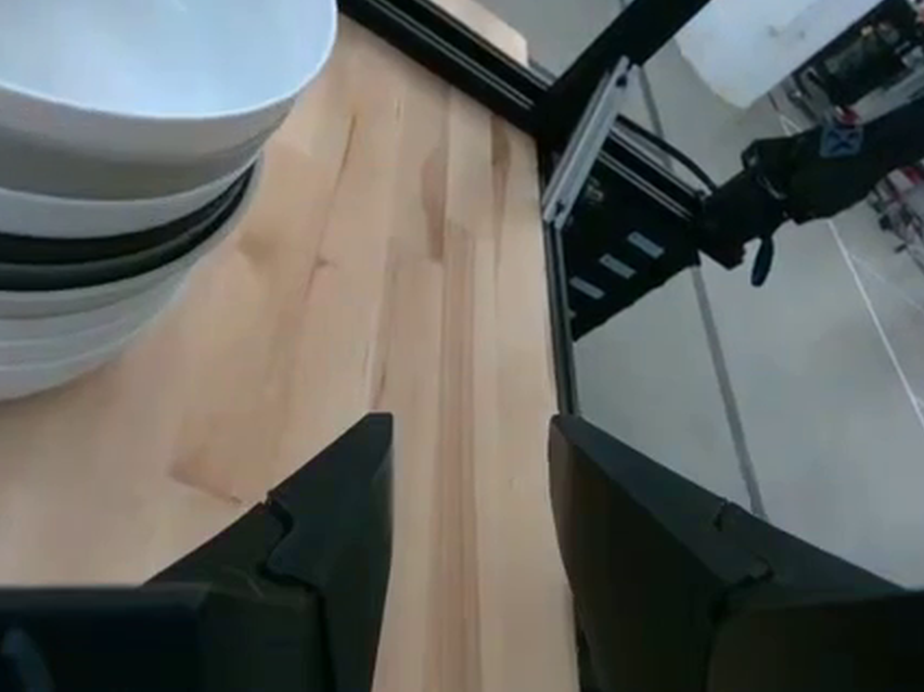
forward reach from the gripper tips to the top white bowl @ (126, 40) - 16.1 cm
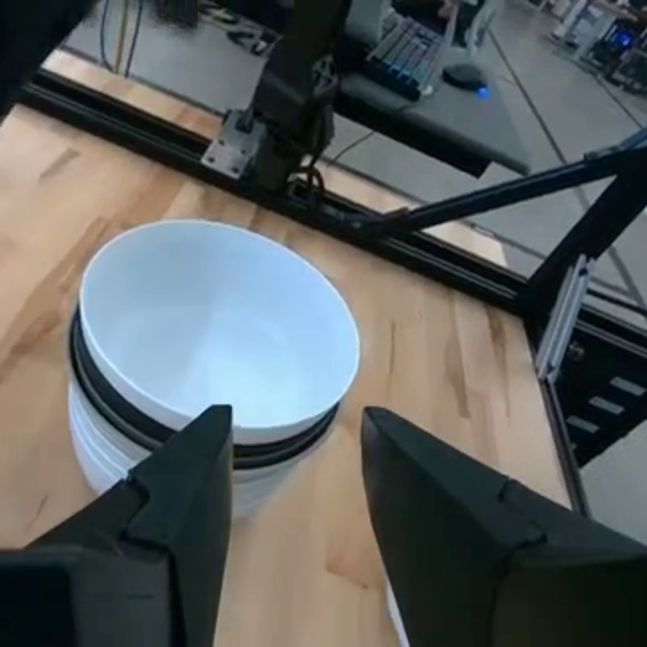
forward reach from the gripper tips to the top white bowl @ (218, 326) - 26.6 cm
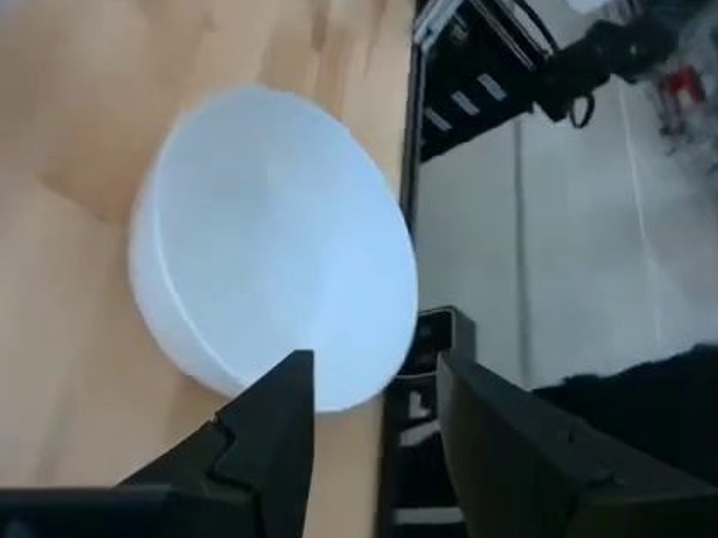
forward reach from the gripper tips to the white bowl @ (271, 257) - 20.8 cm
